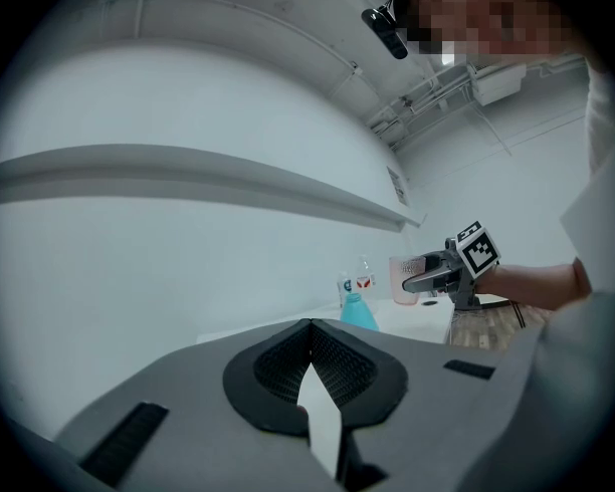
1. Which one's nearer, pixel (243, 137) or pixel (295, 217)?
a. pixel (295, 217) b. pixel (243, 137)
b. pixel (243, 137)
2. From where the camera stands, is pixel (244, 247) or pixel (329, 242) closer?
a. pixel (244, 247) b. pixel (329, 242)
a. pixel (244, 247)
3. If I'm looking through this camera, how far away is pixel (263, 130)?
a. 1509 mm b. 3171 mm c. 6664 mm d. 718 mm
d. 718 mm
4. Where along the depth axis is pixel (337, 239), counting from the camera?
a. 1054 mm b. 698 mm
a. 1054 mm
5. Compute the depth of pixel (410, 192) in camera coordinates.
a. 8783 mm b. 4432 mm c. 1129 mm d. 2237 mm
d. 2237 mm
6. For the log: distance between pixel (410, 192) and pixel (337, 239)?
a. 2150 mm b. 4507 mm
a. 2150 mm
